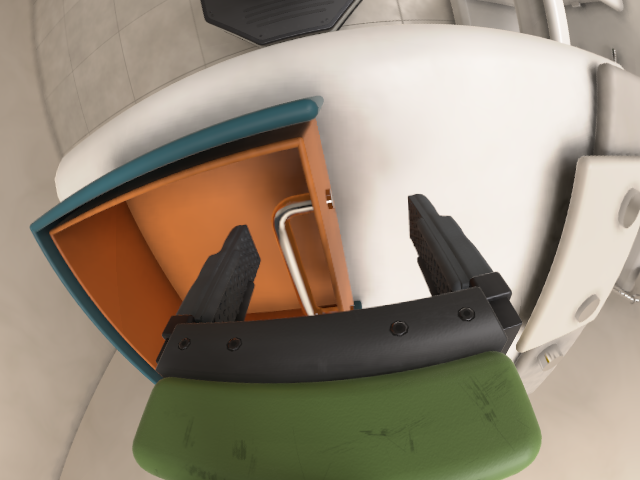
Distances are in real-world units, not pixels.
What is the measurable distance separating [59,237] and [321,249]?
0.230 meters

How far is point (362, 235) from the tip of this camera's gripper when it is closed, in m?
0.095

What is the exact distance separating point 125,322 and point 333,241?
20.8cm

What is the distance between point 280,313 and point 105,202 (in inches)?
8.30

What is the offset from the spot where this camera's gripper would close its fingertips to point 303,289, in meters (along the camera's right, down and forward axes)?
(-0.017, 0.042, 0.032)

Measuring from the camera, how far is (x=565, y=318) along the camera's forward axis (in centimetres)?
24.7

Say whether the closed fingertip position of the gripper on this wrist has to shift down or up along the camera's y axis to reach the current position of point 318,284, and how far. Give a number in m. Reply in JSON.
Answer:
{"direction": "down", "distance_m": 0.051}

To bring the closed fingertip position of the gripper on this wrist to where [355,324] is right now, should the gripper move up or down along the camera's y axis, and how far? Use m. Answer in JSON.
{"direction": "down", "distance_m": 0.027}

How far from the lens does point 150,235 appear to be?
233 mm

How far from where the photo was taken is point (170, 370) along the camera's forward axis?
0.058 metres

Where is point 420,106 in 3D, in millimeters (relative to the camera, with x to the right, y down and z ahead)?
(79, -105, 176)

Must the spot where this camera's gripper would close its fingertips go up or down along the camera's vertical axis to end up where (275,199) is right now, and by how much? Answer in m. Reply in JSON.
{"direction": "up", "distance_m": 0.027}

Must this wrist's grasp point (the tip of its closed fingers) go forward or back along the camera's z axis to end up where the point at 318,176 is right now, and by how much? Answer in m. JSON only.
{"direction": "back", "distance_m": 0.027}

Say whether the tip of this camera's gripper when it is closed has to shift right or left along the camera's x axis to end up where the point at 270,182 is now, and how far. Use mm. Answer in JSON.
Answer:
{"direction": "left", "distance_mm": 45}

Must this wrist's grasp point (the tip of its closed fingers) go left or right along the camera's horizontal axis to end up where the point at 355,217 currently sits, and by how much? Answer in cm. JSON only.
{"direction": "right", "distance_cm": 2.6}

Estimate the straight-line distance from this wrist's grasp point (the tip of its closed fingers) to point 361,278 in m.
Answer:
0.131

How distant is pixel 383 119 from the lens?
7.25 inches

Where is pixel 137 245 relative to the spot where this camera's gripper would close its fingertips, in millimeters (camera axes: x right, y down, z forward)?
(-194, 12, 70)

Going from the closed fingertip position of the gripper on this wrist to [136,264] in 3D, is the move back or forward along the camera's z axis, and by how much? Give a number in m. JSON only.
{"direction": "forward", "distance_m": 0.065}

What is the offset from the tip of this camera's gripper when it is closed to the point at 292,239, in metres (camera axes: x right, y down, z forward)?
(-0.023, 0.006, 0.012)
